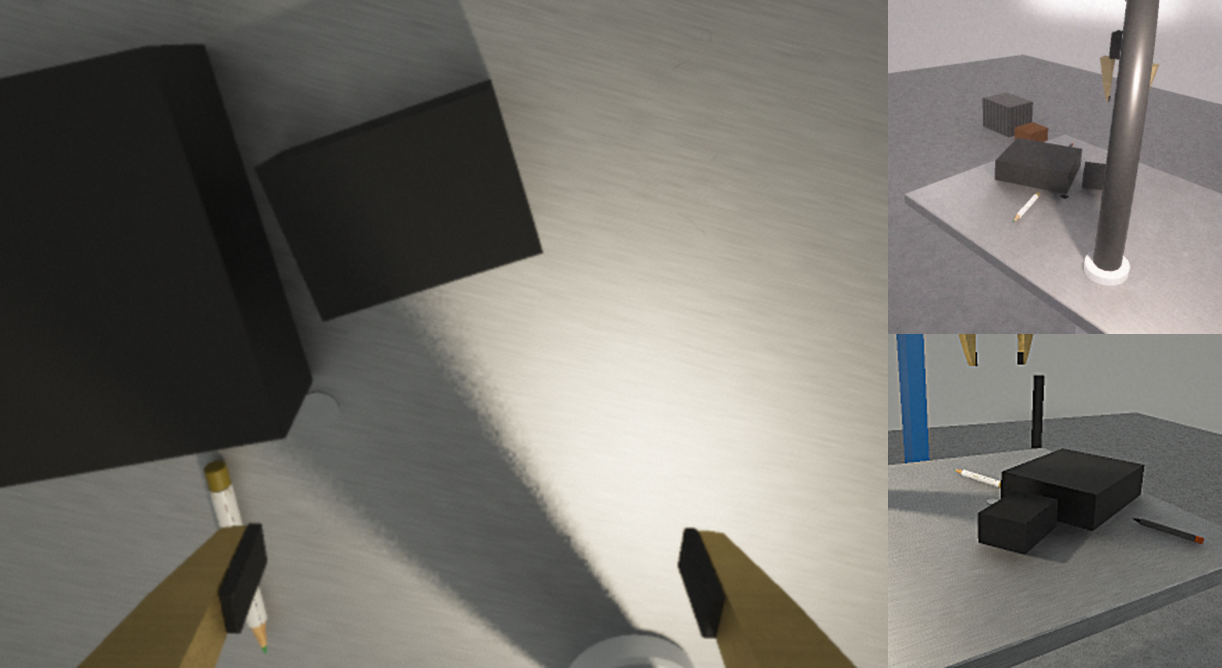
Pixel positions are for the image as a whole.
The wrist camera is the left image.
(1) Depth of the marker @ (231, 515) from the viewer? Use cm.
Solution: Roughly 41.6 centimeters from the viewpoint.
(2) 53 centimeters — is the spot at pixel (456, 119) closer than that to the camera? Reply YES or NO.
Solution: YES
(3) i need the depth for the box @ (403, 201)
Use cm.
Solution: Approximately 29.9 centimeters.
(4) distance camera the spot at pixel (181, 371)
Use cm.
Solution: 32.1 centimeters or so.
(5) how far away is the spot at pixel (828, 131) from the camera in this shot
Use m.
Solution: I'd estimate 0.322 meters.
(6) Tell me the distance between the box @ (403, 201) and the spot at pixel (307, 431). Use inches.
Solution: roughly 6.5 inches
